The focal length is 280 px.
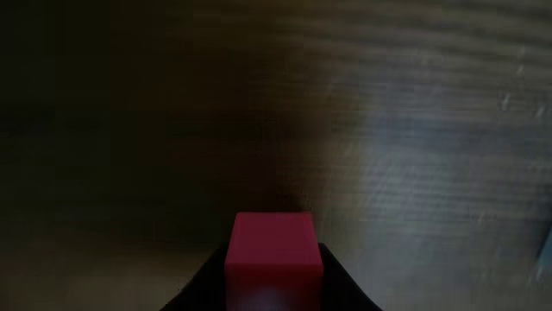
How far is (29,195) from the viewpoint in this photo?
0.342 feet

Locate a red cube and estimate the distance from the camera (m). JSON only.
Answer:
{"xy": [272, 249], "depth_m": 0.078}

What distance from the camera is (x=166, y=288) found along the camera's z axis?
4.57 inches

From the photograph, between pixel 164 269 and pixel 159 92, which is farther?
pixel 164 269

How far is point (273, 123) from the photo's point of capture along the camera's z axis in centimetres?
9.6

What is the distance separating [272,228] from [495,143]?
0.084 metres

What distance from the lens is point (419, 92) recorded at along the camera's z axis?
9.3 centimetres

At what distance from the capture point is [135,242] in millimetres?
110

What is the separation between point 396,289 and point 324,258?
55mm

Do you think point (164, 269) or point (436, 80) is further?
point (164, 269)

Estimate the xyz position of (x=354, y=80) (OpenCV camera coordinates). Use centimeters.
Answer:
(2.8, -2.5, 9.2)

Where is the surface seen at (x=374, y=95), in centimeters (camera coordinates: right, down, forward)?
(3.5, -2.0, 9.3)

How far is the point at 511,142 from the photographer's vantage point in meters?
0.098

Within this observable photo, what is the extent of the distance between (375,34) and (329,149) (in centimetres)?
3.9

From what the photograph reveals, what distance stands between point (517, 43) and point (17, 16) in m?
0.158

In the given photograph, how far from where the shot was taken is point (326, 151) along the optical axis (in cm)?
9.9

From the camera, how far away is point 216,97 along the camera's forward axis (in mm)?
94
